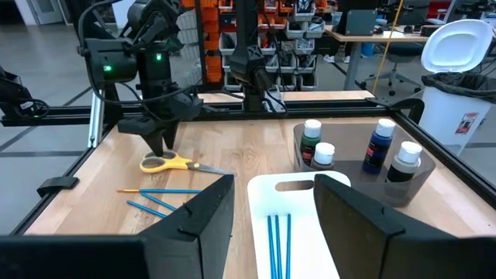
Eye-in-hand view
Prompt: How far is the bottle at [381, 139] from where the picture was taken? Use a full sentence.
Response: The estimated depth of the bottle at [381, 139] from the camera is 17.1 in.

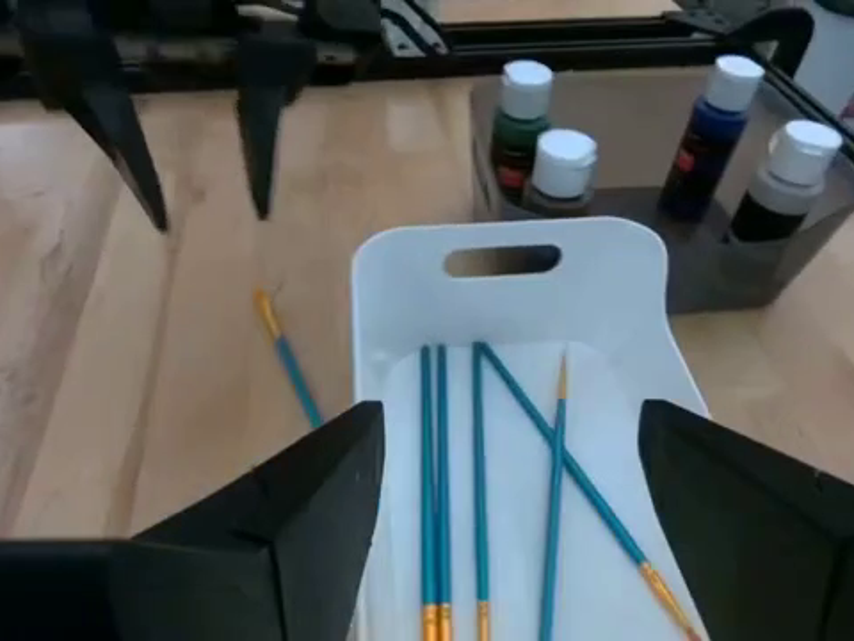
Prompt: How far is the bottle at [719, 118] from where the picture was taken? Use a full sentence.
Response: The estimated depth of the bottle at [719, 118] from the camera is 13.5 in.

